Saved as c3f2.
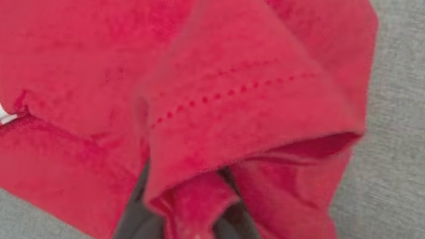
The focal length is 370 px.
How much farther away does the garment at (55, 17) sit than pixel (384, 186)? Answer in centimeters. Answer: 4.3
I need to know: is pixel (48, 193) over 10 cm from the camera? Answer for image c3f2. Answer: Yes
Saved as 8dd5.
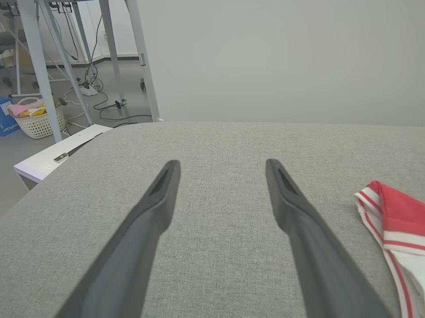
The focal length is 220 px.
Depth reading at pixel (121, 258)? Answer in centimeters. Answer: 6.2
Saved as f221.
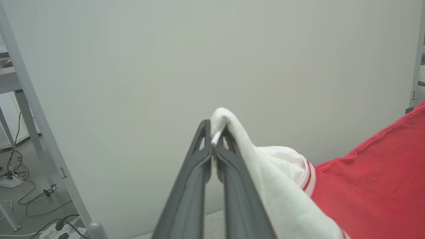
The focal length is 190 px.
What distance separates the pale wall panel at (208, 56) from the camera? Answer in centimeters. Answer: 50.1
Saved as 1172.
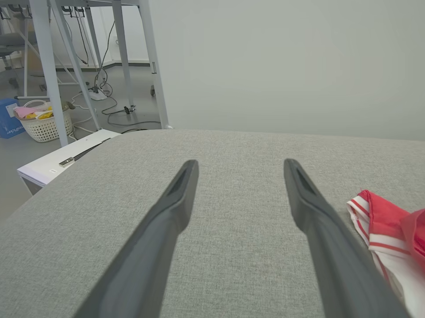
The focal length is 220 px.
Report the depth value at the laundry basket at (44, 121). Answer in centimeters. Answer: 130.8
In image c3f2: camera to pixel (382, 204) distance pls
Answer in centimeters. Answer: 15.5
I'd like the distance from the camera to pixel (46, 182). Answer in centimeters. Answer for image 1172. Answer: 69.5
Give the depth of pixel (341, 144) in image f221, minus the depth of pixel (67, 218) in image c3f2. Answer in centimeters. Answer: 48.4
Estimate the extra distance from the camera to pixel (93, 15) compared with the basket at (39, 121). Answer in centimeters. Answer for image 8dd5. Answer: 101.9
